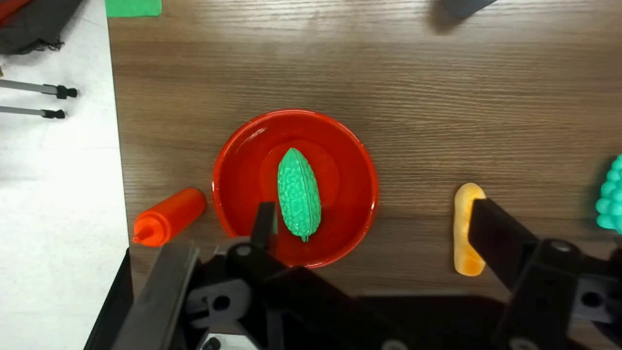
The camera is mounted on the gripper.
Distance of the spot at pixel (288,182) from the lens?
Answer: 35.2 cm
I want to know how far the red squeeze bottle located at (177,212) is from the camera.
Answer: 34.4 cm
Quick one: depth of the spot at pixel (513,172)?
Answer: 37.2 cm
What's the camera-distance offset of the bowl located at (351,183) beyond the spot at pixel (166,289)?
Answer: 27.5 cm
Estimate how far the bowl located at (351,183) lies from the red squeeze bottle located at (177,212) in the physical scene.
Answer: 17.5 cm
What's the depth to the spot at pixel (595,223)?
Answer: 37.7 cm
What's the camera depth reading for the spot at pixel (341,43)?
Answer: 36.1 cm
